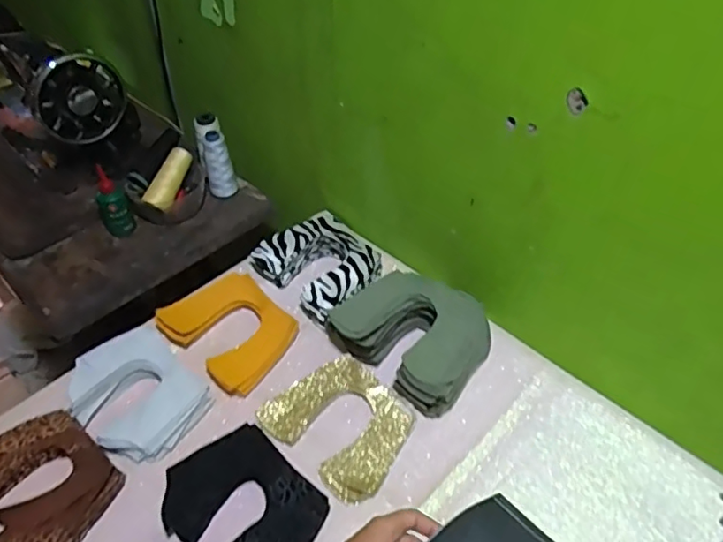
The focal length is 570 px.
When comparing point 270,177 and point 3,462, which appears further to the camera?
point 270,177

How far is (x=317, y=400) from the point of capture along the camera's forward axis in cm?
68.1

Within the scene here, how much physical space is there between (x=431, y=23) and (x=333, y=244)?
34.1 centimetres

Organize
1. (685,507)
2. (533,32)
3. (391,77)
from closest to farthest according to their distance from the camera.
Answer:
(533,32)
(685,507)
(391,77)

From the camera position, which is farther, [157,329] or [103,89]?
[103,89]

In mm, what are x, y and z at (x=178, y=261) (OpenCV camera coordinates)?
(-283, -14, 873)

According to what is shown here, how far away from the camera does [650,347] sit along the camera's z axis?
0.60m

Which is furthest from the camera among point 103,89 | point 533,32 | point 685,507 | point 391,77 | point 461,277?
point 103,89

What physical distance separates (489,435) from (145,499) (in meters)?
0.39

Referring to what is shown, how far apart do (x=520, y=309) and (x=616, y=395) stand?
0.15 metres

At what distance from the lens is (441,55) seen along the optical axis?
2.013 ft

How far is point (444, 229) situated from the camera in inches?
29.27

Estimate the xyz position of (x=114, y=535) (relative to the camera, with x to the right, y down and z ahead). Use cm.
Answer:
(-25.9, 27.8, 59.5)

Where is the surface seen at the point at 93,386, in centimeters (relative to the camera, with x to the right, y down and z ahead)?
(-31.4, 13.5, 66.3)

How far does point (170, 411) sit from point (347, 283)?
0.898ft

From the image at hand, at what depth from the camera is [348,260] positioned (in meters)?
0.79

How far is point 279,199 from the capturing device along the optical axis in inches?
38.45

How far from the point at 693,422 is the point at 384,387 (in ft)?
1.11

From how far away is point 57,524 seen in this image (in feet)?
1.89

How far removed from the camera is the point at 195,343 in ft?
2.45

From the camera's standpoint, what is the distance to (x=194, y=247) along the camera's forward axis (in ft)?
2.94

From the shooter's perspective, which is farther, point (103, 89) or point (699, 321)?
point (103, 89)

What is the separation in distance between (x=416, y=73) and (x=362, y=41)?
0.09 metres
